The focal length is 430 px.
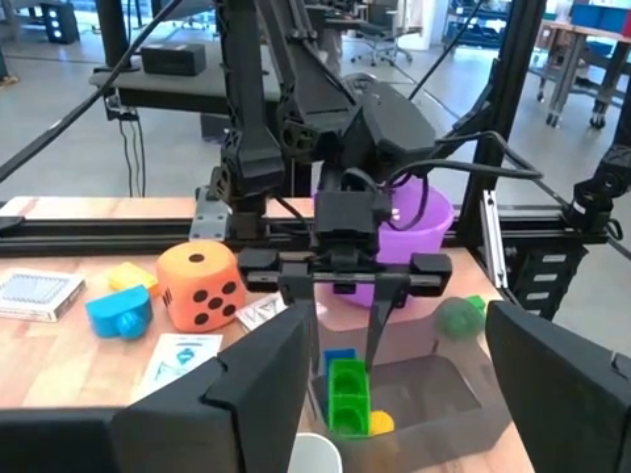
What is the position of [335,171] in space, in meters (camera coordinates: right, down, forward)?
(0.020, -0.061, 0.401)

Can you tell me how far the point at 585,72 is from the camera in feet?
14.88

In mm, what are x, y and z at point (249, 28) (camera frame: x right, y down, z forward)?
(-78, -250, 522)

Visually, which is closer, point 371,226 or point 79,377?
point 371,226

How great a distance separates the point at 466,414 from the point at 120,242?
20.14 inches

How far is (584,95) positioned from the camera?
4.86m

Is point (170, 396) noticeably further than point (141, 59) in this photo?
No

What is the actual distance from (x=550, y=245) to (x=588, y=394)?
29.18 inches

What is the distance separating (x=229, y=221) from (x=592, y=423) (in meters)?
0.64

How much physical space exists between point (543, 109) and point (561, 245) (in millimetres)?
4845

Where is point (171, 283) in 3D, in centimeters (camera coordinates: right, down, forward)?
(-15.4, 5.0, 47.5)

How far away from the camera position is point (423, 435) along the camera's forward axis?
1.083ft

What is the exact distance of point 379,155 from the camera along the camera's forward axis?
0.35 metres

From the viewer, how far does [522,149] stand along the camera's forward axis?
11.738 ft

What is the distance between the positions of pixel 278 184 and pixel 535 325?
21.65 inches

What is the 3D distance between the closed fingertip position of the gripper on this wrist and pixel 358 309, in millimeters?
451

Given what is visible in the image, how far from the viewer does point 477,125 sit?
0.59m

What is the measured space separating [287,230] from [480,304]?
0.31 metres

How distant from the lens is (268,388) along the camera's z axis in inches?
2.86

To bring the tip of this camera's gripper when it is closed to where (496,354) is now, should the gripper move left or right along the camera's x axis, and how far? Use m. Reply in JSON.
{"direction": "right", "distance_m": 0.021}

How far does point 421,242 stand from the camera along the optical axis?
477 millimetres

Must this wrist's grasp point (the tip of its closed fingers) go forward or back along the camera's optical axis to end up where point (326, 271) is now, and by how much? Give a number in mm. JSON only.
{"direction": "forward", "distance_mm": 265}

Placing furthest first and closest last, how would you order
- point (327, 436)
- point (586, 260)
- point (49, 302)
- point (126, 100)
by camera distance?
point (586, 260) → point (126, 100) → point (49, 302) → point (327, 436)

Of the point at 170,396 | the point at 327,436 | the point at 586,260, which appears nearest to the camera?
the point at 170,396

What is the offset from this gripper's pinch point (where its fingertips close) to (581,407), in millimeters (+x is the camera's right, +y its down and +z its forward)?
(22, 7, -44)

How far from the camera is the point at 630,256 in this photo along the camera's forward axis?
2198 millimetres

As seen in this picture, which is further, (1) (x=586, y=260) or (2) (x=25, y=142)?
(2) (x=25, y=142)
